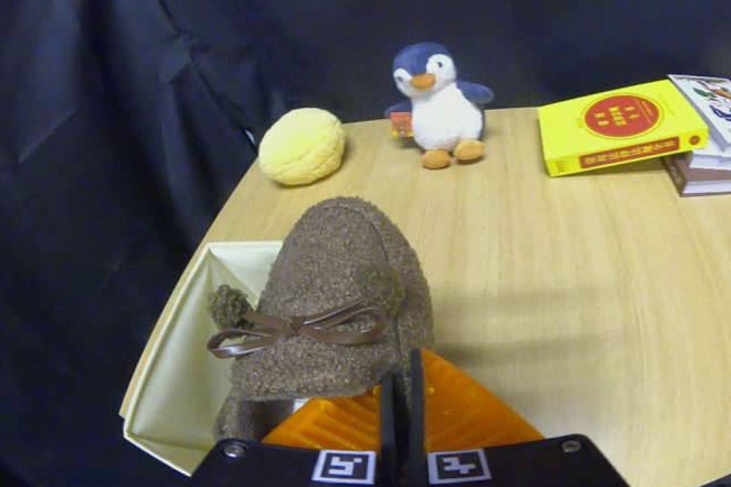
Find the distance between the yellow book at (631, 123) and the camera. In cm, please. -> The camera is 47.4 cm from the yellow book at (631, 123).
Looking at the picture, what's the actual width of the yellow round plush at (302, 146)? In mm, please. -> That'd be about 149 mm.
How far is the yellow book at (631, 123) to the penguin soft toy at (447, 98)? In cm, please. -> I get 29.7 cm.
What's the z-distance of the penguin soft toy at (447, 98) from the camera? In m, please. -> Roughly 0.560 m from the viewpoint.
